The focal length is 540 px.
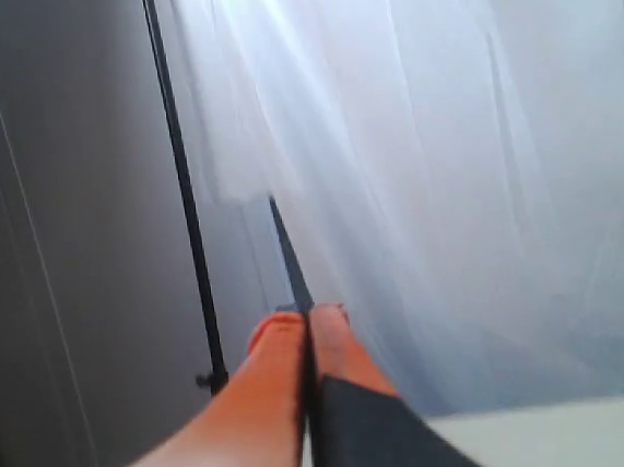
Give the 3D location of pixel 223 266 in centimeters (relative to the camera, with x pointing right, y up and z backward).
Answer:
(-16.9, -6.3, -103.2)

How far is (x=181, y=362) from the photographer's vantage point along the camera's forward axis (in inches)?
43.45

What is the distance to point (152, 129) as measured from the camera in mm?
970

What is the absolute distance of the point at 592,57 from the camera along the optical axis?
0.691 meters

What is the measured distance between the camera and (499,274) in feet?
2.619

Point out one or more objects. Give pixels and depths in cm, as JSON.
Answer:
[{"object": "dark vertical pole", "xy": [184, 180], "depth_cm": 86.8}]

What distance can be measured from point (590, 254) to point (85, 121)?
0.881 m

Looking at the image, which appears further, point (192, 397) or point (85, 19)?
point (192, 397)

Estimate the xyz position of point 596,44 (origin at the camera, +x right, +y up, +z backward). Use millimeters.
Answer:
(363, 243, -686)

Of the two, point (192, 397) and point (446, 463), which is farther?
point (192, 397)

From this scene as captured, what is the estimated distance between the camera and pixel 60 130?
3.358 ft

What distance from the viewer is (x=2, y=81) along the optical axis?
1032 millimetres

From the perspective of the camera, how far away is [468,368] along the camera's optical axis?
835 mm

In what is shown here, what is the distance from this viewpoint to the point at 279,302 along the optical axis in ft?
3.348

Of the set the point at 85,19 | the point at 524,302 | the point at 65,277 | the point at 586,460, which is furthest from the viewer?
the point at 65,277

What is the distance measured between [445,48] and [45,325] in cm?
96.9

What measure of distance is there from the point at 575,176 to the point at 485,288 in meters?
0.201

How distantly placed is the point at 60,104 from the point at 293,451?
108.9 centimetres
